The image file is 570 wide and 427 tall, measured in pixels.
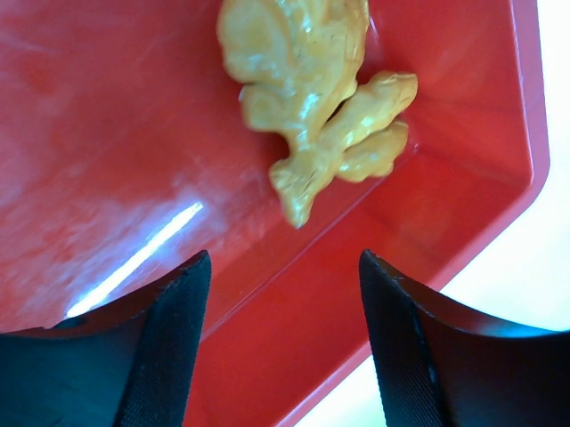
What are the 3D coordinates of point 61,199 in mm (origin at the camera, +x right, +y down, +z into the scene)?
(-104, -4, 160)

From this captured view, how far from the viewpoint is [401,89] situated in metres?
0.184

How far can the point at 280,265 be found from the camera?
0.747 ft

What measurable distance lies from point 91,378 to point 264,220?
154 mm

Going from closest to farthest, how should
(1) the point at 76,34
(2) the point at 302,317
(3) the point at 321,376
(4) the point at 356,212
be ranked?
1. (1) the point at 76,34
2. (3) the point at 321,376
3. (2) the point at 302,317
4. (4) the point at 356,212

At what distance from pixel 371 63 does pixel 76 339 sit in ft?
0.642

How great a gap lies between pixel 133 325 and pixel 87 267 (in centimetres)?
12.3

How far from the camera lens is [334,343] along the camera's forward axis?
17.4cm

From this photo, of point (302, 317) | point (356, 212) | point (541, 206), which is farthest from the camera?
point (541, 206)

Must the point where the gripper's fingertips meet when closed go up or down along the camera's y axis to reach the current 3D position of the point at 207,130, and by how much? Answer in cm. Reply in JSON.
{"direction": "up", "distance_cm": 5.7}

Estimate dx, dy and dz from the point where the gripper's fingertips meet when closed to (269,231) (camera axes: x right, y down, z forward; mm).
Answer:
(-9, -4, 66)

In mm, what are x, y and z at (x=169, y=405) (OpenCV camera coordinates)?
(-33, 56, 97)

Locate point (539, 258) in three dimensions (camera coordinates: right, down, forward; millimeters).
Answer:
(271, 54, 369)

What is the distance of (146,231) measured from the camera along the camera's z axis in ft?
0.601

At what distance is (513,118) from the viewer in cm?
16.2

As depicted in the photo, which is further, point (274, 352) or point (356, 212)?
point (356, 212)

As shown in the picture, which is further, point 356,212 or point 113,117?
point 356,212

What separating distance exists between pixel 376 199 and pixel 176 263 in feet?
0.426

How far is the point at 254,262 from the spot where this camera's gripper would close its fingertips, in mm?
74

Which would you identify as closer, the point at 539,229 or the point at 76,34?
the point at 76,34

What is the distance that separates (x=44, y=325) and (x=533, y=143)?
0.262m

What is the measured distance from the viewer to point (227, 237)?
0.670 ft

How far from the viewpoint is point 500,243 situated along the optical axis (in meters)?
0.320

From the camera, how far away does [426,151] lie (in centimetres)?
22.9

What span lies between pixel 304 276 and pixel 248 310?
1.68 inches

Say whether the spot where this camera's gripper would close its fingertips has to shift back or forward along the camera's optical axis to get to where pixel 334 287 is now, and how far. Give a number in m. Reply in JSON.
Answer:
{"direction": "forward", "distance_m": 0.048}

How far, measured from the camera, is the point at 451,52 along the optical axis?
16.4cm
